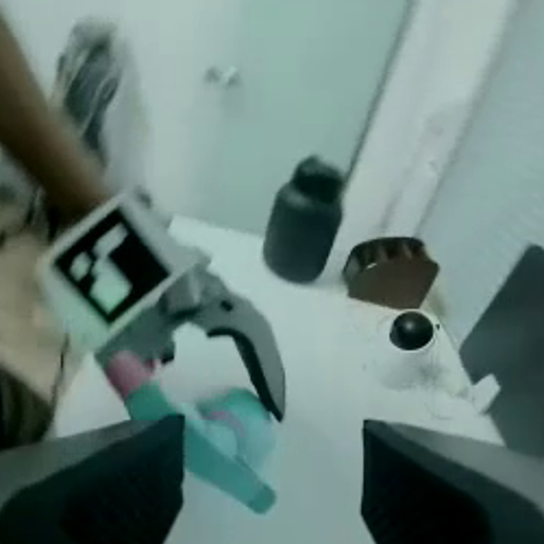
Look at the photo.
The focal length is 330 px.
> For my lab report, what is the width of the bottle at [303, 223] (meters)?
0.125 m
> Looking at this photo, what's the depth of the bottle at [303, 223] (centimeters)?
58.7 cm
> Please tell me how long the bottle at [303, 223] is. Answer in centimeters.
22.4 cm
